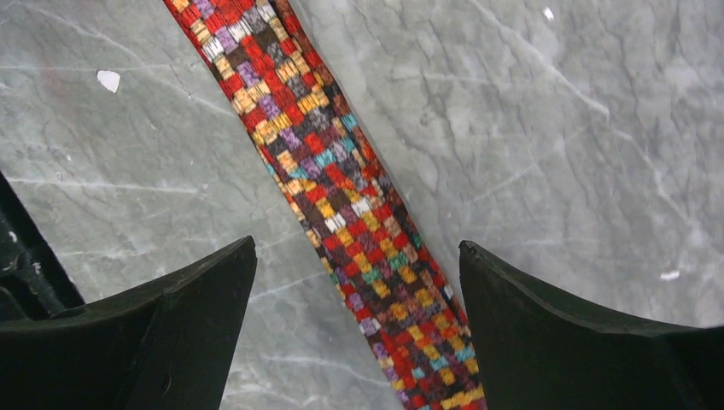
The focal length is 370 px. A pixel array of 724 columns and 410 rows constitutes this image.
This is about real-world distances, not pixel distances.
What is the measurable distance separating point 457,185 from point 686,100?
96 millimetres

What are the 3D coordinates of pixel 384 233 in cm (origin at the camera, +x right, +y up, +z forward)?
(0.7, -1.3, 15.7)

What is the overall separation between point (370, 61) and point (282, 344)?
145mm

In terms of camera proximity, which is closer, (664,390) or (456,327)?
(664,390)

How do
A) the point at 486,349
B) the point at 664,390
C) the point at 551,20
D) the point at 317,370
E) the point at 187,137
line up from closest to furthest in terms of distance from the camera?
the point at 664,390 → the point at 486,349 → the point at 551,20 → the point at 187,137 → the point at 317,370

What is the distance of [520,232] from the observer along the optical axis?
16.7cm

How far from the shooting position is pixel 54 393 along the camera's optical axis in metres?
0.06

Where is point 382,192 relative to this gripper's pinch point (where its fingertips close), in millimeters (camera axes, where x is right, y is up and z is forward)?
(12, 23, 5)

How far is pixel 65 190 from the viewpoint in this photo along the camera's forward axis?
0.17 m

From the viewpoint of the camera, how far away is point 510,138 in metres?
0.15

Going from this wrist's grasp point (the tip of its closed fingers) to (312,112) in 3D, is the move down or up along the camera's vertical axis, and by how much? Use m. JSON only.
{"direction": "up", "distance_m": 0.055}

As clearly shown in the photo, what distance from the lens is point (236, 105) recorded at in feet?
0.48

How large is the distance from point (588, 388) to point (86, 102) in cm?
20.4

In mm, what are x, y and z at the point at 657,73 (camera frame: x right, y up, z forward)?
(114, 51, 144)

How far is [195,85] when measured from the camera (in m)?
0.16

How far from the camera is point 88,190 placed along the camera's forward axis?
17.4cm

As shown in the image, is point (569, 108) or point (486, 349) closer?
point (486, 349)

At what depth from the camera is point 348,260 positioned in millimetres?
164

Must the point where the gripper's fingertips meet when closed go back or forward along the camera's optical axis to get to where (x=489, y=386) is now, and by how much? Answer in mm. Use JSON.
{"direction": "back", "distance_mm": 39}

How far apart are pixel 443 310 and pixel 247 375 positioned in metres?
0.12

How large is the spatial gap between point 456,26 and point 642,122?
0.282 ft

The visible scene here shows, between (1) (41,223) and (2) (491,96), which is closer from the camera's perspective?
(2) (491,96)

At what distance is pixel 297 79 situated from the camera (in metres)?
0.14

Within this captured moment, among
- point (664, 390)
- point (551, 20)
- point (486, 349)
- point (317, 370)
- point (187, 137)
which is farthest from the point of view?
point (317, 370)

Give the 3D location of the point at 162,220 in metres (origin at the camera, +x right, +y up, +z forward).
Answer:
(-0.099, -0.008, 0.176)

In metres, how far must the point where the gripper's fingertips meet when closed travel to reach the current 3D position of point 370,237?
0.01

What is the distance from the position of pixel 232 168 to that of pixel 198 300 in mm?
79
